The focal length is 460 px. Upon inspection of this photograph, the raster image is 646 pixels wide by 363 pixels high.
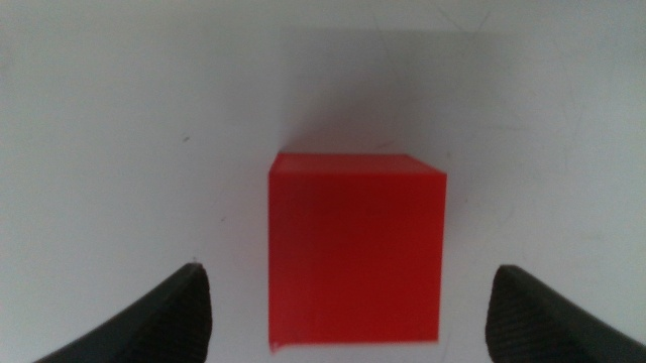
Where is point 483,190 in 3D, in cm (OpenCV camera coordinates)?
(6.2, 0.4, 17.7)

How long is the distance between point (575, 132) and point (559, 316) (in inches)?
4.33

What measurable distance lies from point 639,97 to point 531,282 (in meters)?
0.116

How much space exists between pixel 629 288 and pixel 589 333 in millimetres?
133

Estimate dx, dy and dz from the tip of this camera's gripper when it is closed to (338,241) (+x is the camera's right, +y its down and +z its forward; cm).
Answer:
(-0.2, -1.4, 1.2)

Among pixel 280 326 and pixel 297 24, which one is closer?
pixel 280 326

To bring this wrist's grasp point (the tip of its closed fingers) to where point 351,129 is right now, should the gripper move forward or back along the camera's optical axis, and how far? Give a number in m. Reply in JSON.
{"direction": "forward", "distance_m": 0.049}

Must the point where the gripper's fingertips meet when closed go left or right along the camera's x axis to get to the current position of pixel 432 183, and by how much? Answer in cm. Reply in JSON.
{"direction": "right", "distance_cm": 2.5}

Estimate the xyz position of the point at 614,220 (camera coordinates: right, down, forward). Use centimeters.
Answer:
(11.6, 1.6, 18.3)

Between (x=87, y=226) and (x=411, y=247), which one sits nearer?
(x=411, y=247)

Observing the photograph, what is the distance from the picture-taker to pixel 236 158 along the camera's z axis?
167 mm

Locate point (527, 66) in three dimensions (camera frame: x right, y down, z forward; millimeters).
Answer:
(75, -42, 170)

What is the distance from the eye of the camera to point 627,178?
18.1 cm

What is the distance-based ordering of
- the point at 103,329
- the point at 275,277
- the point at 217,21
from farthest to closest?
the point at 217,21 → the point at 275,277 → the point at 103,329

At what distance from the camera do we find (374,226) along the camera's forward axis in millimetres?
131

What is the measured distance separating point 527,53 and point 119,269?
17.1cm

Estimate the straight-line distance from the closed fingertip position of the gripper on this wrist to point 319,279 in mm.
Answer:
16

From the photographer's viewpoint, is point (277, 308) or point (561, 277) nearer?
point (277, 308)

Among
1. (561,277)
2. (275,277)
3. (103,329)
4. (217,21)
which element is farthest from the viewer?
(561,277)

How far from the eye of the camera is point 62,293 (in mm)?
172

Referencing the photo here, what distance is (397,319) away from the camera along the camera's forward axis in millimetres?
137

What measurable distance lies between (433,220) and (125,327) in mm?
86

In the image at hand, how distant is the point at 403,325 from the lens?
5.42 inches

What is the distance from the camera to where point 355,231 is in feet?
0.428

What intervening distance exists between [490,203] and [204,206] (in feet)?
0.358

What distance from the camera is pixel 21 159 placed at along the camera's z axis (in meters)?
0.161

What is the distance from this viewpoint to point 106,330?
0.274 ft
